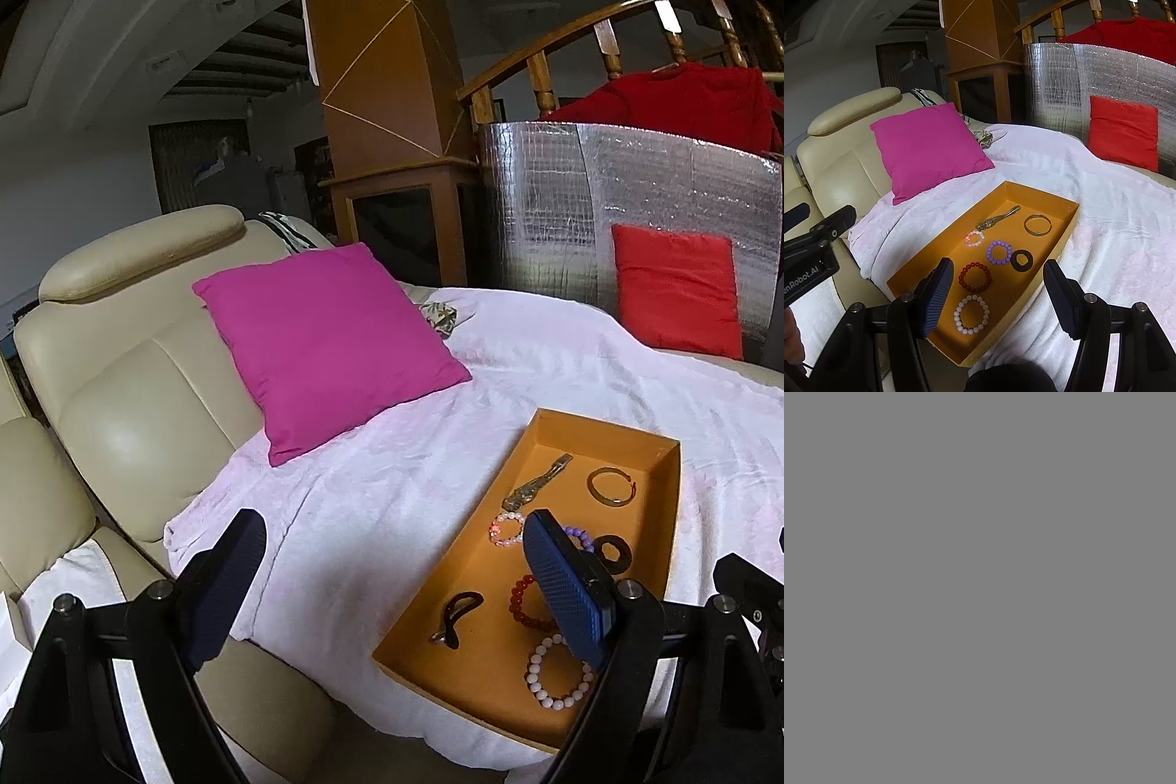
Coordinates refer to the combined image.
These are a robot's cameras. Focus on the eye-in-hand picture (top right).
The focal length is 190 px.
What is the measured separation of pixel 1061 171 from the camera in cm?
60.6

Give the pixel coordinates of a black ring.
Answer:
(1021, 260)

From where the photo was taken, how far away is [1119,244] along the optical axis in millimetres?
301

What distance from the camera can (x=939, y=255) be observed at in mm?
365

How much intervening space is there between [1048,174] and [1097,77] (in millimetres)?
736

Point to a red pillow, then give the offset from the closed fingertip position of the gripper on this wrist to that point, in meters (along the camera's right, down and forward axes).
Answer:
[1124, 135], offset (0.682, -0.367, 0.544)

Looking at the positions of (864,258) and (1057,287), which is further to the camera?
(864,258)

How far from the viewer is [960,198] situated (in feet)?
1.803

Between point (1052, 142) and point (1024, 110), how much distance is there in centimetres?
55.3

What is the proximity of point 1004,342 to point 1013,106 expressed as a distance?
1.133 metres

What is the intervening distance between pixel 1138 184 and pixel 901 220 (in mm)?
791

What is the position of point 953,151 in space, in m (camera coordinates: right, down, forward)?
(-0.099, -0.160, 0.659)

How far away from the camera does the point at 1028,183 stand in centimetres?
56.5

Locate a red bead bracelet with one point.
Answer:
(974, 276)

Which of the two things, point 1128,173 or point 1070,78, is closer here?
point 1128,173

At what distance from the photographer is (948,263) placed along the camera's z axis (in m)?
0.109

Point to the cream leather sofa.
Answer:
(831, 168)

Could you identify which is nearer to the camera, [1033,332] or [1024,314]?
[1033,332]

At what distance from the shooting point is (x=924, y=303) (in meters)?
0.072

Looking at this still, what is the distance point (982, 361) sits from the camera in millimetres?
209

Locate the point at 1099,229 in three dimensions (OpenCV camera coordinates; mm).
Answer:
(266, 71, 346)

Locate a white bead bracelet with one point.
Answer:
(971, 314)

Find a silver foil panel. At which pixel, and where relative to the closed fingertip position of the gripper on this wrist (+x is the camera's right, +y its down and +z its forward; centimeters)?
(1098, 75), offset (62.1, -74.4, 58.7)
